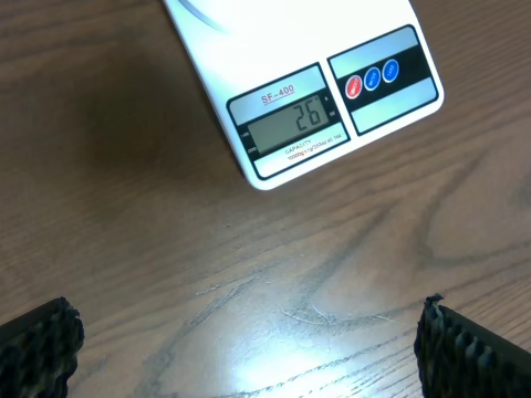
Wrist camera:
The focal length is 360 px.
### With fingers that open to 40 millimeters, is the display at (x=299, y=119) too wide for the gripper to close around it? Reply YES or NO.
NO

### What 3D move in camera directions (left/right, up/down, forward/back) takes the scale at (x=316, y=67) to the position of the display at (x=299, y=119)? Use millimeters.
left: 12, down: 34, back: 1

